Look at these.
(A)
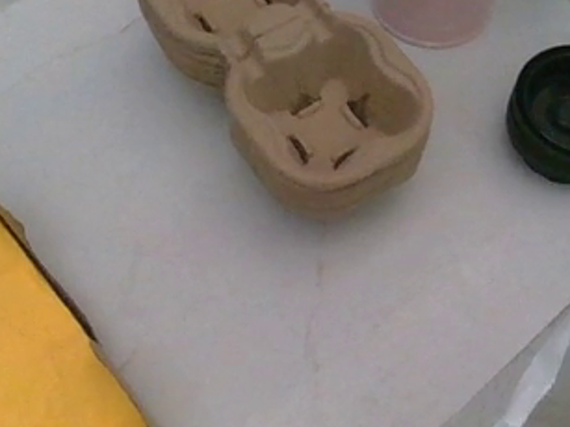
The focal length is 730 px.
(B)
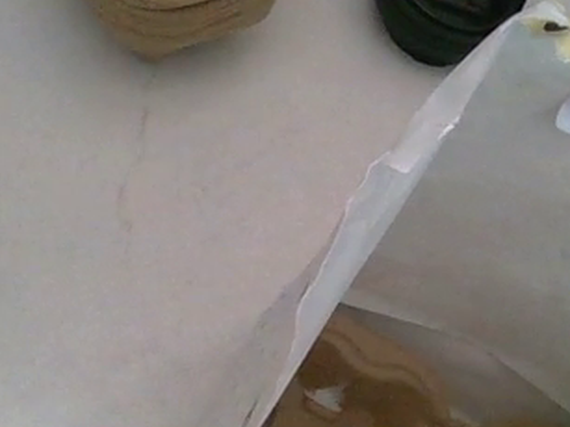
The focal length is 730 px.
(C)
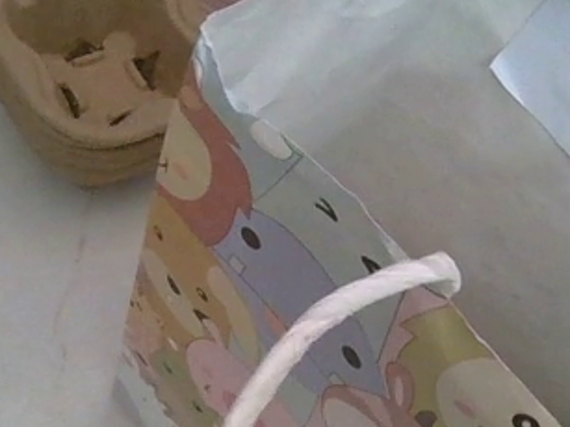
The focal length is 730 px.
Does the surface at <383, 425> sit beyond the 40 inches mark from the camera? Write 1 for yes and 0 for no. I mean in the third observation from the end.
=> 0
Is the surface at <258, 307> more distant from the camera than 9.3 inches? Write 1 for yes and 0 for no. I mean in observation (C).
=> 0
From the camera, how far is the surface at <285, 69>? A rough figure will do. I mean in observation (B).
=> 17 inches
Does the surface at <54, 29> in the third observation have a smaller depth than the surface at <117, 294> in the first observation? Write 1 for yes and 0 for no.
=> 1
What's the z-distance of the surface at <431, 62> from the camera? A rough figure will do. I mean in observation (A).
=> 21 inches
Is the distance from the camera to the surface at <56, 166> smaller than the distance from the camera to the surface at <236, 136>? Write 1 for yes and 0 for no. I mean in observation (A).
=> 0
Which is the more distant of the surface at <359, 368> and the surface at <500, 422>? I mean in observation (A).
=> the surface at <359, 368>
